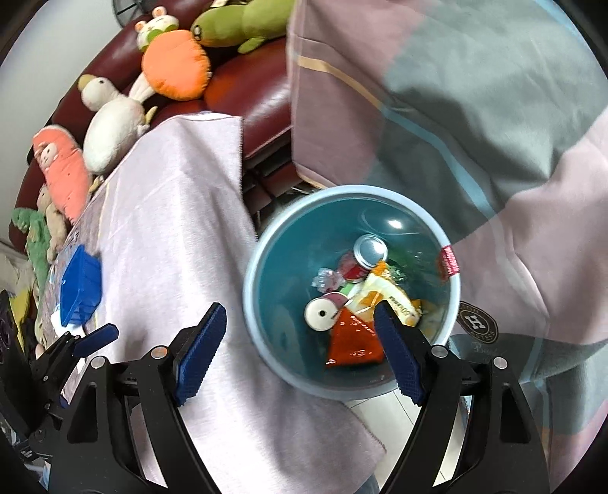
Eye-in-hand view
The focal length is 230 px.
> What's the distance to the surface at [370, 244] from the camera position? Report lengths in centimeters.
Maybe 33.4 cm.
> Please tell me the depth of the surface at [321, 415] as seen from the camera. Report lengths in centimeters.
22.0 cm.
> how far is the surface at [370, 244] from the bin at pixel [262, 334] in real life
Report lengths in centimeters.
Estimated: 19.7 cm.
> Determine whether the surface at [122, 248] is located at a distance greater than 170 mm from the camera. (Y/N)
Y
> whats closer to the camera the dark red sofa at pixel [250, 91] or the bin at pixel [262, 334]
The bin, I think.
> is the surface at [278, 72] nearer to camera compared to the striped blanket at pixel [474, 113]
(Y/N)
N
